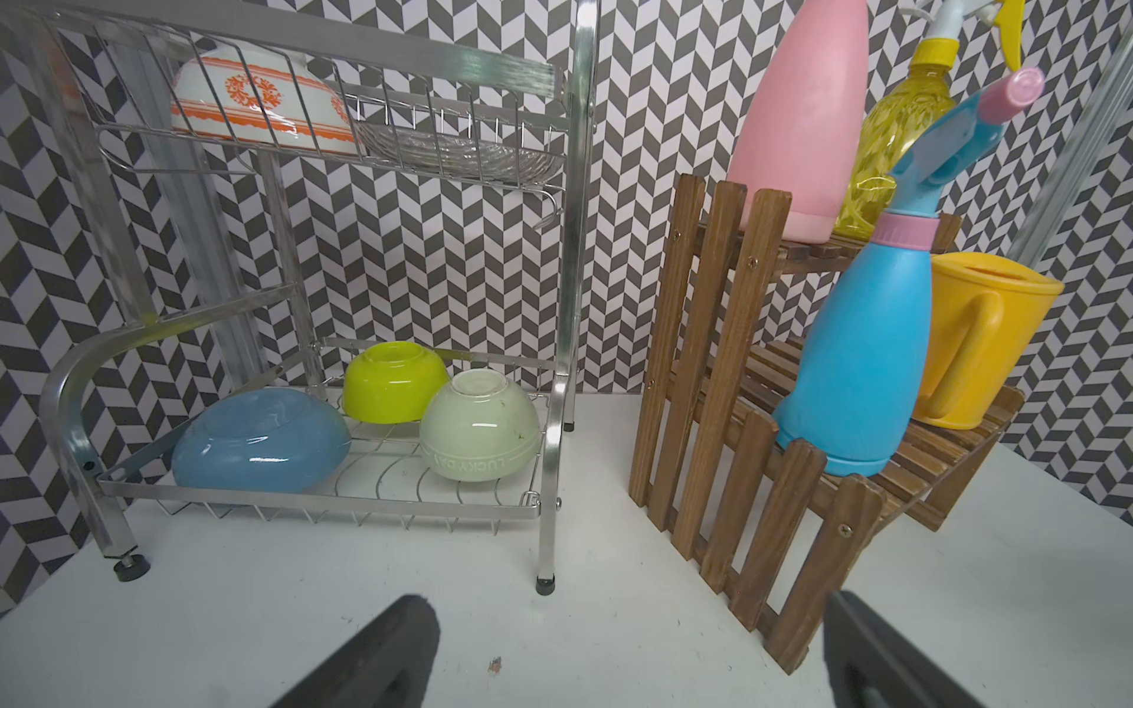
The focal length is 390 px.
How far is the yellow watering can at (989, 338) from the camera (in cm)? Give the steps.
True span ≈ 12.9 cm
Edge pixels: (979, 422), (1000, 257)
Span in pixels = √((1000 - 979)² + (422 - 257)²) = 166 px
Distance = focal length × true span / span in pixels = 390 × 12.9 / 166 = 30.3 cm
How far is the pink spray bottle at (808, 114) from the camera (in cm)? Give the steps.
True span ≈ 6.8 cm
Edge pixels: (752, 99), (860, 129)
Span in pixels = √((860 - 752)² + (129 - 99)²) = 112 px
Distance = focal length × true span / span in pixels = 390 × 6.8 / 112 = 23.7 cm
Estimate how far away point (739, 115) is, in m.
0.503
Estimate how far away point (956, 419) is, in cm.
32.2
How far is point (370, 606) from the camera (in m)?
0.307
